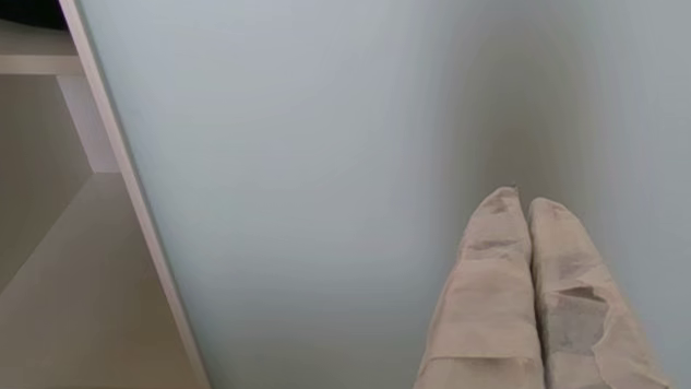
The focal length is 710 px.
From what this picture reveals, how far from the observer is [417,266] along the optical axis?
626 millimetres

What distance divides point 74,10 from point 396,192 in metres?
0.267

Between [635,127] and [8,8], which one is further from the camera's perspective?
[8,8]

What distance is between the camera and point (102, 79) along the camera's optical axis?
0.567 m

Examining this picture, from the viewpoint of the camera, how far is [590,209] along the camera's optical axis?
562 millimetres

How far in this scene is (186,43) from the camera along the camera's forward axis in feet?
1.786

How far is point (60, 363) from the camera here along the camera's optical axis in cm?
95.8

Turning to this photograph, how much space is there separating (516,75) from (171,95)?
0.262 meters

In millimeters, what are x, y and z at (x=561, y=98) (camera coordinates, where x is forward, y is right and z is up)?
(515, 162, 72)

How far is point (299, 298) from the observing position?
671 mm

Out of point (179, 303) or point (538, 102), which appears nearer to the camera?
point (538, 102)

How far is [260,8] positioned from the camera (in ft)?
1.703

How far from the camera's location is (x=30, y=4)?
0.652 meters

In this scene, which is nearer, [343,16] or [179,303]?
[343,16]

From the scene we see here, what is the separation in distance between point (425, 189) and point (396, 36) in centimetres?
13.0

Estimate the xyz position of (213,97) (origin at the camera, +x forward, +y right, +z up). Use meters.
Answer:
(0.566, -0.097, 0.072)

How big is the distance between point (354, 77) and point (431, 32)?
68 millimetres

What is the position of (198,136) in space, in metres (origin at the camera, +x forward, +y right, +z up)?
(0.588, -0.113, 0.045)

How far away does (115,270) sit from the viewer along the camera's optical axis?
3.596 ft

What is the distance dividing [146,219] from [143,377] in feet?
1.261

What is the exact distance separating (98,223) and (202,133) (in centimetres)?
65.8
